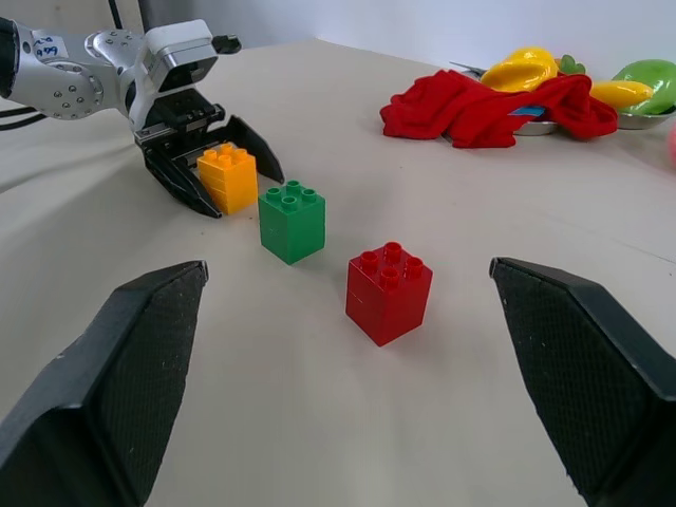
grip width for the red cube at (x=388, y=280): 5 cm.
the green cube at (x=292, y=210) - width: 4 cm.
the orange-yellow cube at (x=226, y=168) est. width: 4 cm.
